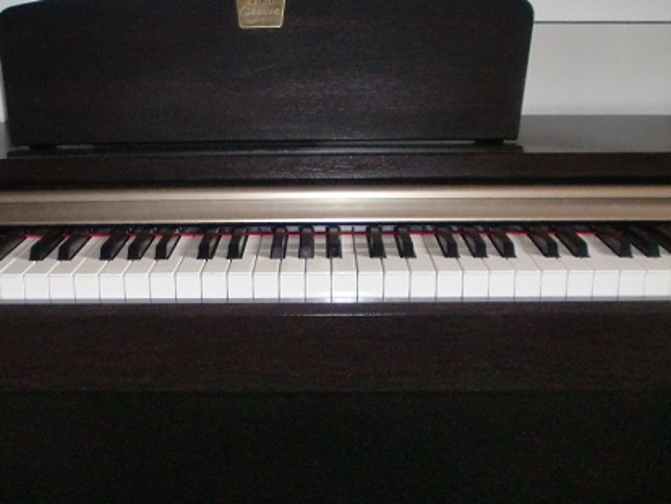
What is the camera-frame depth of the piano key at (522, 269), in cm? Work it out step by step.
Edge pixels: (522, 233), (529, 298)
True size across the view ≈ 6.3 cm
Apparent size = √((529 − 522)² + (298 − 233)²) = 65 px
Focal length ≈ 1050 px
Depth = focal length × true size / apparent size = 1050 × 6.3 / 65 = 101.8 cm
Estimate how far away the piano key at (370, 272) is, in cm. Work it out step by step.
Edge pixels: (365, 234), (370, 301)
True size across the view ≈ 6.5 cm
Apparent size = √((370 − 365)² + (301 − 234)²) = 67 px
Depth = focal length × true size / apparent size = 1050 × 6.5 / 67 = 101.9 cm
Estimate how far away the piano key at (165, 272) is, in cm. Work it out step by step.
Edge pixels: (178, 236), (164, 301)
True size across the view ≈ 6.5 cm
Apparent size = √((178 − 164)² + (301 − 236)²) = 66 px
Depth = focal length × true size / apparent size = 1050 × 6.5 / 66 = 103.4 cm
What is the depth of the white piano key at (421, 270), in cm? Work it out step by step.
Edge pixels: (420, 234), (424, 299)
True size across the view ≈ 6.3 cm
Apparent size = √((424 − 420)² + (299 − 234)²) = 65 px
Depth = focal length × true size / apparent size = 1050 × 6.3 / 65 = 101.8 cm
